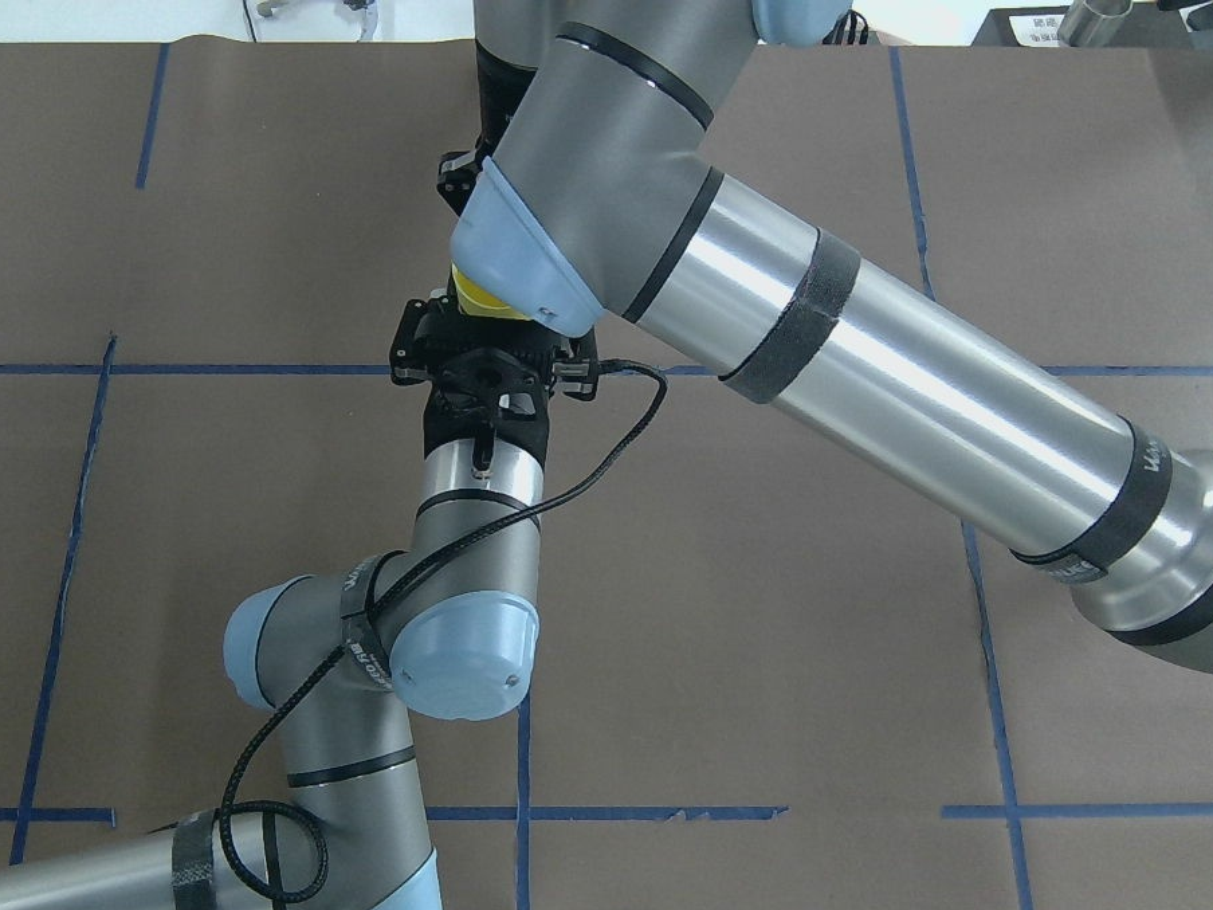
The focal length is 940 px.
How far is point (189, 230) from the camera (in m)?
0.95
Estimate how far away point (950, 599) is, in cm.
82.3
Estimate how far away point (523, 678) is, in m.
0.50
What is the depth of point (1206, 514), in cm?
40.2
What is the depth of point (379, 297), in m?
0.93
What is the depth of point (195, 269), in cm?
93.4
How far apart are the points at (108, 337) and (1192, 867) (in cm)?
105.0
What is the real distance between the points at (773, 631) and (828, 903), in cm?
21.8
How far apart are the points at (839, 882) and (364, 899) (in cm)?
41.0
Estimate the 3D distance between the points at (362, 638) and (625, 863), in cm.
35.3
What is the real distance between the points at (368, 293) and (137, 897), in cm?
59.7
